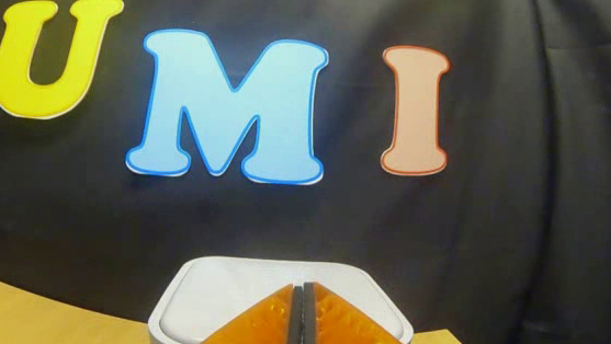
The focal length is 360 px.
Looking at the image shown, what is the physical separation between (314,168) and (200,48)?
0.33 metres

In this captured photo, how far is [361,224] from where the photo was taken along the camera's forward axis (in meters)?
0.66

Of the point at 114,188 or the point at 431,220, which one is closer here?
the point at 114,188

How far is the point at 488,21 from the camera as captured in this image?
706 mm

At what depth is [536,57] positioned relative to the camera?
702 mm

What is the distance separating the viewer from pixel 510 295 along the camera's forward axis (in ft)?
2.40

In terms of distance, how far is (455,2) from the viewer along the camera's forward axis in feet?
2.26

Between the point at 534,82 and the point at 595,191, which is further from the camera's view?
the point at 534,82

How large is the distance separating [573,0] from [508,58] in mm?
283

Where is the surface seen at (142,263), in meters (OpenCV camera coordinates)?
(-0.300, 0.199, 0.580)

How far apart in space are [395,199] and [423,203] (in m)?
0.07

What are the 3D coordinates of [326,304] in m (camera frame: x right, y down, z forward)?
(0.009, 0.064, 0.140)

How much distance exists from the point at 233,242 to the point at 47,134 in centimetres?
42.7

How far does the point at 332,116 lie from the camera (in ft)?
2.10

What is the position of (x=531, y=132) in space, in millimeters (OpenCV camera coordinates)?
(541, -94, 707)

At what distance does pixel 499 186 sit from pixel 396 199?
264 mm

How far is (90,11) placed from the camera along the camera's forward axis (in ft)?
1.74

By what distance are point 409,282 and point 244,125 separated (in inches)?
19.62

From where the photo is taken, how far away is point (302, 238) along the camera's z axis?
0.64 meters

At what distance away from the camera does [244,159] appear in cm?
60.9
